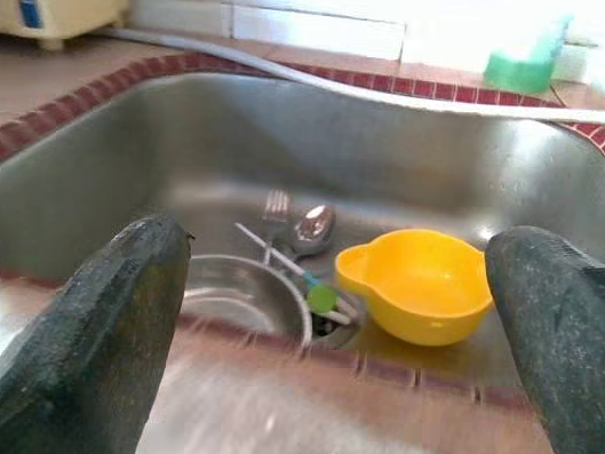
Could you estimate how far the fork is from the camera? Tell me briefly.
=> Looks like 49.0 centimetres.
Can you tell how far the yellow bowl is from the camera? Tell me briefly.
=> Estimated at 40.7 centimetres.
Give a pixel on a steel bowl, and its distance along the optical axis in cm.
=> (248, 291), 40.2 centimetres
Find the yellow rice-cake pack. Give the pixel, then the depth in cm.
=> I don't see the yellow rice-cake pack anywhere in the frame.
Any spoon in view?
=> yes
